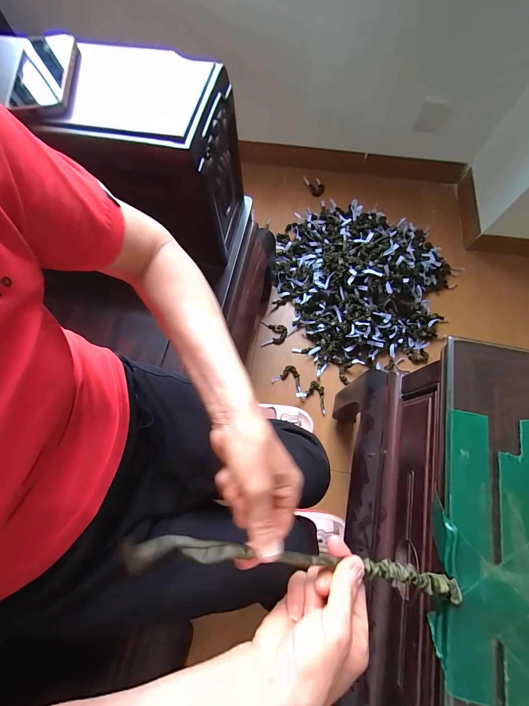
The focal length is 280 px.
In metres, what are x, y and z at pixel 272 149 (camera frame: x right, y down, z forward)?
(0.034, -0.825, 1.128)

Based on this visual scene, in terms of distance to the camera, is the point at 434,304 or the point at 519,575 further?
the point at 434,304

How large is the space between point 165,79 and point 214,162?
0.243 meters

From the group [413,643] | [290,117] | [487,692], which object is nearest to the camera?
[487,692]

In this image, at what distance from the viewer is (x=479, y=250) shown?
999mm

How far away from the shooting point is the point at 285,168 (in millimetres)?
1164

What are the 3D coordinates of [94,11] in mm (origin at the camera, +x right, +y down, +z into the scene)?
(-458, -920, 748)

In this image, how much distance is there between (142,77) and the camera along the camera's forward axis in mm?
543

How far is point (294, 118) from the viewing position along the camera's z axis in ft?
2.541

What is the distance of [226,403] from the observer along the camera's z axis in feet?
0.827

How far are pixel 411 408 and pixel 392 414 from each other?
3.8 cm

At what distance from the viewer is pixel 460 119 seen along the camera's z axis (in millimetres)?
953

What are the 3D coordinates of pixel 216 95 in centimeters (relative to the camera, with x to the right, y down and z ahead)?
(-7.0, -37.6, 40.6)

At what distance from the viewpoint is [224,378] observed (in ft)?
0.850

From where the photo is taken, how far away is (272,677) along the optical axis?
7.58 inches

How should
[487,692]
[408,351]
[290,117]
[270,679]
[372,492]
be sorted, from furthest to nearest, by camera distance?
1. [408,351]
2. [290,117]
3. [372,492]
4. [487,692]
5. [270,679]

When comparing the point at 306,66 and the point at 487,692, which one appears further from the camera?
the point at 306,66

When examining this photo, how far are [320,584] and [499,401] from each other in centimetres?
27.3

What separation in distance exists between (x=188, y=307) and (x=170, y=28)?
0.835 metres

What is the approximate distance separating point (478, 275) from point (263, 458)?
45.54 inches

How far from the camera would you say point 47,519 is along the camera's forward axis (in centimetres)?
25.8

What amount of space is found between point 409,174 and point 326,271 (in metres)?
0.641

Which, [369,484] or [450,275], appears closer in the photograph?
[369,484]
